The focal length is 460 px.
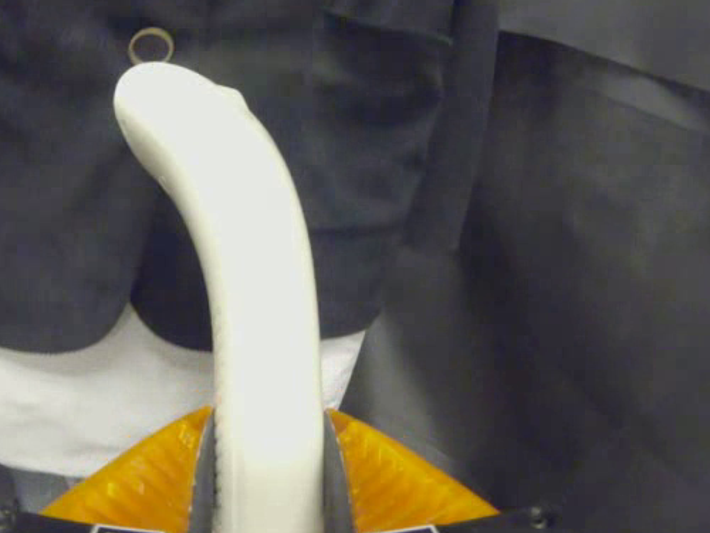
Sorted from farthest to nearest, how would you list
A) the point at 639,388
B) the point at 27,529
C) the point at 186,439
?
1. the point at 639,388
2. the point at 186,439
3. the point at 27,529

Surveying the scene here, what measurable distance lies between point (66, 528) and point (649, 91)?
20.50 inches

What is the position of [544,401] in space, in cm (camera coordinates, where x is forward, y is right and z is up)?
(46.7, 22.0, -17.6)

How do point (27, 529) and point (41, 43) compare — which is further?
point (41, 43)

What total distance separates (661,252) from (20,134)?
0.50 m

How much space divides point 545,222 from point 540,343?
14.8cm

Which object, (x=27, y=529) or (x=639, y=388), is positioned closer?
(x=27, y=529)

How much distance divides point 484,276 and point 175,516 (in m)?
0.47

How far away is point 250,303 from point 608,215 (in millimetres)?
412

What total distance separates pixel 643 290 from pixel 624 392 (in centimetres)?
12.5

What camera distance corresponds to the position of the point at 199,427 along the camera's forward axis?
0.12 metres

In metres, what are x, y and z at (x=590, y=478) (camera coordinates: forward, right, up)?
(0.422, 0.285, -0.285)

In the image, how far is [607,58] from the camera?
14.83 inches

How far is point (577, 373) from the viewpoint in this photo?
0.44 m

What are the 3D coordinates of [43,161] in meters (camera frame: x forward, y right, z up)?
(0.146, -0.122, 0.046)

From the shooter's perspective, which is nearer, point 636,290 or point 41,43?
point 41,43

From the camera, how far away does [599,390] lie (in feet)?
1.39

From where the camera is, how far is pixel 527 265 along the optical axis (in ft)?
1.55

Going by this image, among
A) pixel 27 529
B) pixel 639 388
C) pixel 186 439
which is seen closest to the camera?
pixel 27 529

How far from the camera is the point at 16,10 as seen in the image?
0.11 m

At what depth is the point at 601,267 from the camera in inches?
16.50

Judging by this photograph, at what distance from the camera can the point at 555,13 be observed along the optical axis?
0.40 m

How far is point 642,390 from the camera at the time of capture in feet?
1.28
